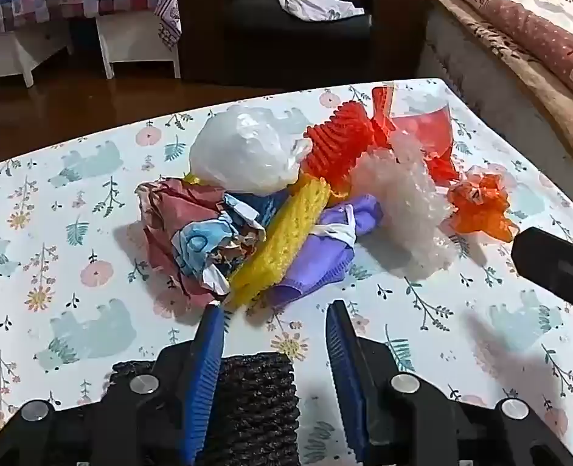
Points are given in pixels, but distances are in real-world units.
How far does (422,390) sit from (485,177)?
0.741ft

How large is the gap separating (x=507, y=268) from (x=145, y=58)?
163.9 cm

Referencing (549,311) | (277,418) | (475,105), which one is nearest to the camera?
(277,418)

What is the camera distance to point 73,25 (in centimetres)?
167.5

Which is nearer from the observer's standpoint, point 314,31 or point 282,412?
point 282,412

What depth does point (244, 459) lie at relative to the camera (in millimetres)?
144

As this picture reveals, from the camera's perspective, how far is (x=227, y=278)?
0.671 feet

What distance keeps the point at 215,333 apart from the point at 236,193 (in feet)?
0.400

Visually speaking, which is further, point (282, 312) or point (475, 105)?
point (475, 105)

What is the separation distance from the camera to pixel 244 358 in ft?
0.586

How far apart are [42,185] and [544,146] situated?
0.689 m

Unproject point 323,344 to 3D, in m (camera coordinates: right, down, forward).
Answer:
(0.021, 0.063, 0.205)

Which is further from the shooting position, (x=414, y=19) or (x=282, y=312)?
(x=414, y=19)

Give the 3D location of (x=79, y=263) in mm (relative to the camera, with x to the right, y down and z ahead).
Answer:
(-142, 22, 230)

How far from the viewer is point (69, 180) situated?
0.279 m

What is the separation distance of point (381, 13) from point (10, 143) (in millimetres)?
1493

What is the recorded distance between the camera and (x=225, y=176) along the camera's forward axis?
21.1 cm

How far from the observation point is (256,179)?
0.703 feet

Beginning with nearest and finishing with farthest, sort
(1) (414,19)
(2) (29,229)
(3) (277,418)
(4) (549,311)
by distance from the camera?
1. (3) (277,418)
2. (4) (549,311)
3. (2) (29,229)
4. (1) (414,19)

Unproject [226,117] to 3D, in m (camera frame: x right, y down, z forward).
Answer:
(-0.035, -0.068, 0.210)

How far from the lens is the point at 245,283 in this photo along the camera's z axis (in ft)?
0.638

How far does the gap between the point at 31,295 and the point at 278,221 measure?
0.173 metres

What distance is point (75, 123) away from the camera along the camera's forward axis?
1263 mm
